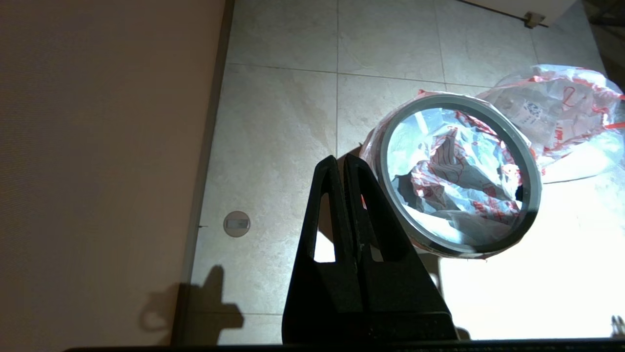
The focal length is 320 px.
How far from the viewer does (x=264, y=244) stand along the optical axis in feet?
2.238

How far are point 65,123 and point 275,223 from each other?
0.467 m

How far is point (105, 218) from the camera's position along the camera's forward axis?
34.2cm

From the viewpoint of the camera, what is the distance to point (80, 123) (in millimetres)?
292

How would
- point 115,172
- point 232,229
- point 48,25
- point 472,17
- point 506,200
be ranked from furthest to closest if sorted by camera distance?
point 472,17, point 232,229, point 506,200, point 115,172, point 48,25

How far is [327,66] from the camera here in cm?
85.4

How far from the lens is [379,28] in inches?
37.28

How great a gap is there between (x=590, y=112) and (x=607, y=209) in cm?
35.5

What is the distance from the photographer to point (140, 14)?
39.0cm

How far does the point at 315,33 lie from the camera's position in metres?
0.889

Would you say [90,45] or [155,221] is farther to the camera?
[155,221]

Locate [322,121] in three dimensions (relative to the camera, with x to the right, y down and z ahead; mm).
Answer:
(27, -145, 799)

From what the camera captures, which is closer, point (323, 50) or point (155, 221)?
point (155, 221)

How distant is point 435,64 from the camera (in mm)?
929

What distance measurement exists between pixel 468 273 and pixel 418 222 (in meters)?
0.376

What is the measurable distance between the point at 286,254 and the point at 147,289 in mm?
288

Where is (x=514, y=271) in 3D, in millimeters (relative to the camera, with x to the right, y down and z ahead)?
(471, 213, 732)

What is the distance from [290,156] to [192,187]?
232 mm

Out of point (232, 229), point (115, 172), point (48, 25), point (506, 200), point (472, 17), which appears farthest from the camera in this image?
point (472, 17)

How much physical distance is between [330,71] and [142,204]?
23.58 inches

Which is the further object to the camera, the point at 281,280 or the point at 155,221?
the point at 281,280

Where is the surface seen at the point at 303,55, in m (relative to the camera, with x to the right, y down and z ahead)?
(-0.023, -0.333, 0.856)

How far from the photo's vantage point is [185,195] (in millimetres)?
599
